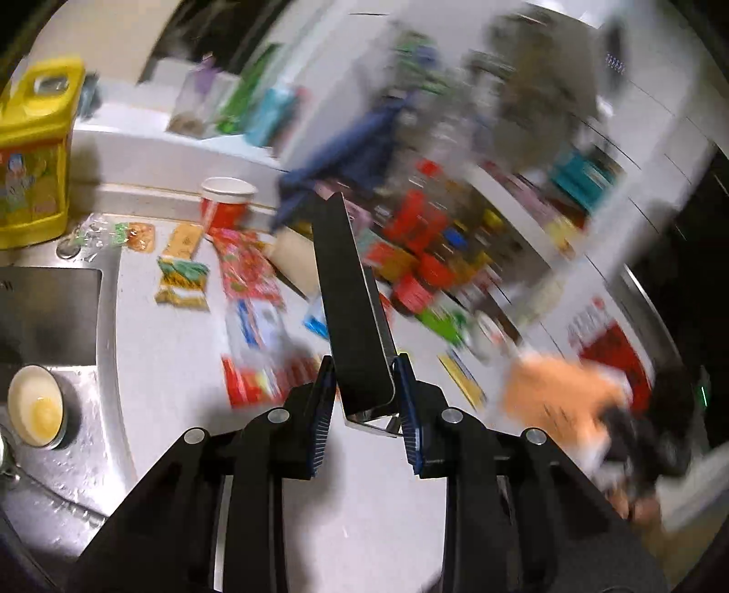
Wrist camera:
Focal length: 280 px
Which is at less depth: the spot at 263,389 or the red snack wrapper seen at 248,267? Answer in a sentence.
In the comparison between the spot at 263,389 and the red snack wrapper seen at 248,267, the closer to the camera is the spot at 263,389.

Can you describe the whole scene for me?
A white counter runs beside a stainless steel sink that has a small bowl in it, with a yellow jug standing near the wall. Colourful snack packets, a red and white cup and bottles with red labels or contents are spread over the counter, and the right side is blurred. In front, a black gripper holds a dark, flat-sided object.

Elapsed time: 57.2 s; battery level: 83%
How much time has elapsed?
57.2 s

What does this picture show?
A black two-fingered gripper holds a dark, flat-sided object above a cluttered white kitchen counter beside a metal sink.

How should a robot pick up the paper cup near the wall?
Grip it gently around its sides and keep it upright so it isn't crushed or tipped over.

